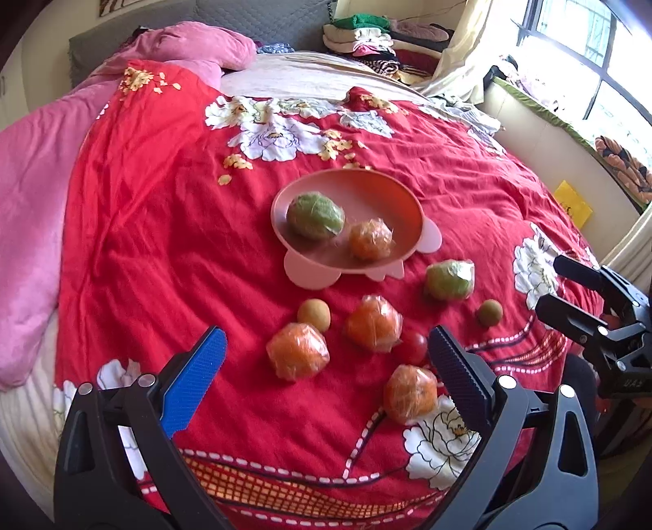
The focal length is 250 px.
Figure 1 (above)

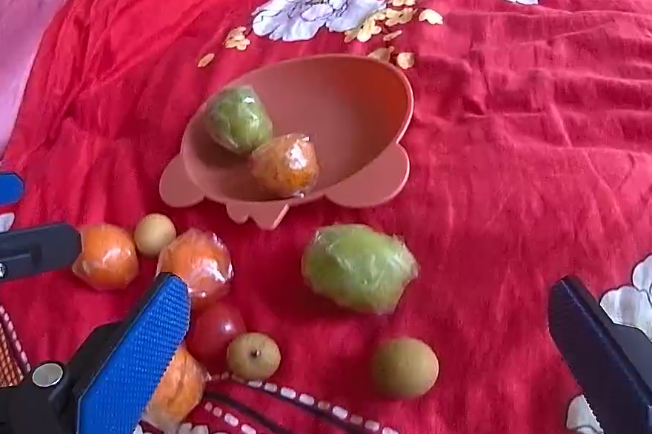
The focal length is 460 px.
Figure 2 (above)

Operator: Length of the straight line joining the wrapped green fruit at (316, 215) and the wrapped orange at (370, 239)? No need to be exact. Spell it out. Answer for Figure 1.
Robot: Fifty-one millimetres
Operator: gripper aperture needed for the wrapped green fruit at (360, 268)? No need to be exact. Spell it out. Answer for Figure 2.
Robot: Forty-six millimetres
